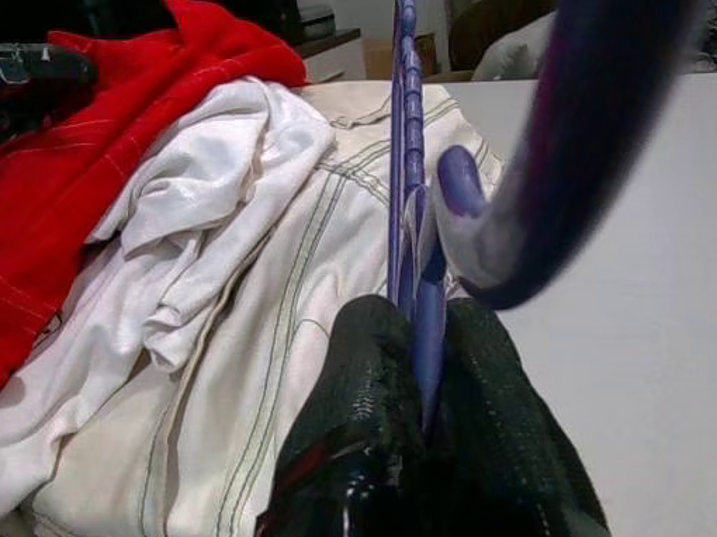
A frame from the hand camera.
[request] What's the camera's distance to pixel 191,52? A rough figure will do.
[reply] 397 mm
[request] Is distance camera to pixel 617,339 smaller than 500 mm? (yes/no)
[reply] yes
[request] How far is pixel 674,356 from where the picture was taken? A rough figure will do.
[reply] 265 mm
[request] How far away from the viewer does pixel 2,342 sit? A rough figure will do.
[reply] 278 mm
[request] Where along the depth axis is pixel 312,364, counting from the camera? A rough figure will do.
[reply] 250 mm
